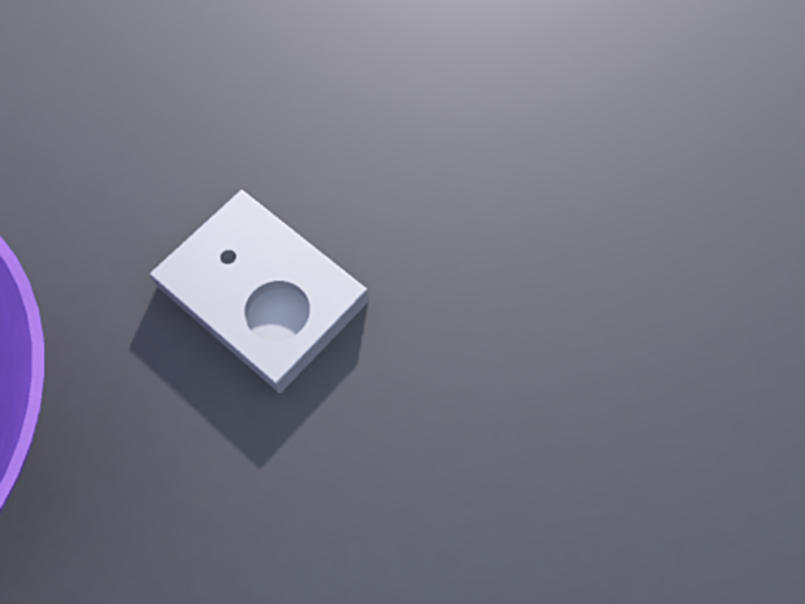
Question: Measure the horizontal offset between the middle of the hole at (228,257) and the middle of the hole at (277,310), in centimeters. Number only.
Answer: 3.6

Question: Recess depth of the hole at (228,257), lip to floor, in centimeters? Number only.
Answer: 0.7

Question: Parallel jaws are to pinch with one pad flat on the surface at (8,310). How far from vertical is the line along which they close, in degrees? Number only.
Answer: 59

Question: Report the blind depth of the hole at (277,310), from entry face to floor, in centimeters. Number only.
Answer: 0.8

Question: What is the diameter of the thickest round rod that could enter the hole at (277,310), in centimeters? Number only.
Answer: 3.0

